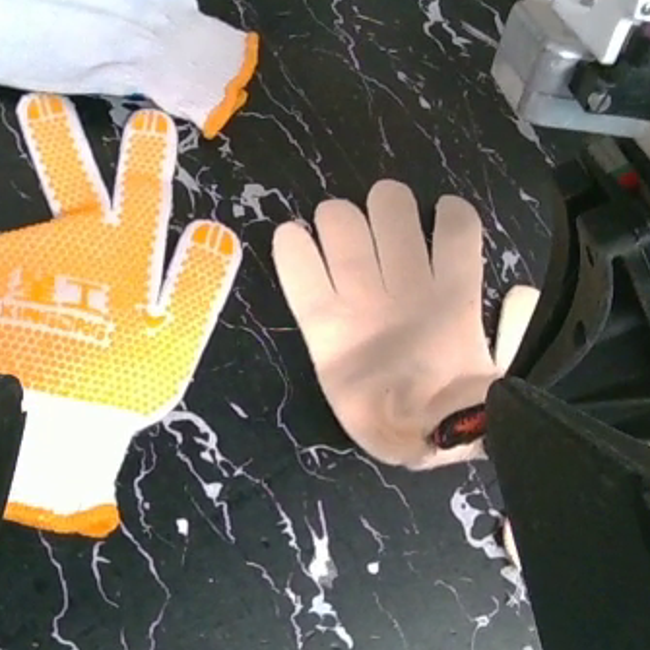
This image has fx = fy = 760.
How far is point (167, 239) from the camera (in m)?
0.39
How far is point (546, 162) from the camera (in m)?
0.47
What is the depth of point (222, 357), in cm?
37.1
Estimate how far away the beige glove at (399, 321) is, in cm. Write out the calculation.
True size ≈ 14.5 cm
Edges: (366, 205), (440, 465)
Apparent size = √((440 − 366)² + (465 − 205)²) = 270 px
Depth = focal length × true size / apparent size = 760 × 14.5 / 270 = 40.8 cm
